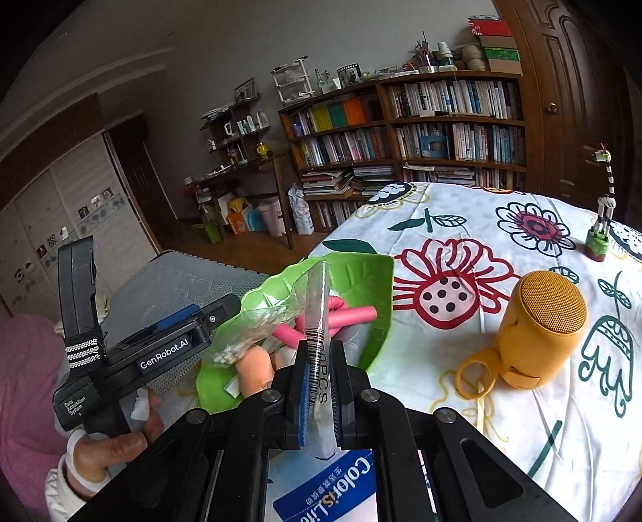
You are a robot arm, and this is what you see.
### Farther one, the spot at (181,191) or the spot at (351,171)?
spot at (181,191)

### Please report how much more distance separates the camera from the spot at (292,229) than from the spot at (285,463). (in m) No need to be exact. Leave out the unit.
2.1

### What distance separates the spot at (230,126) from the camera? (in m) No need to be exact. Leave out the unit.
1.9

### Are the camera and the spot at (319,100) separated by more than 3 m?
no

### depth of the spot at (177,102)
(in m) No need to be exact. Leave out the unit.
2.2

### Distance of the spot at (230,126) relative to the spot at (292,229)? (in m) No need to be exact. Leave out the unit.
1.2

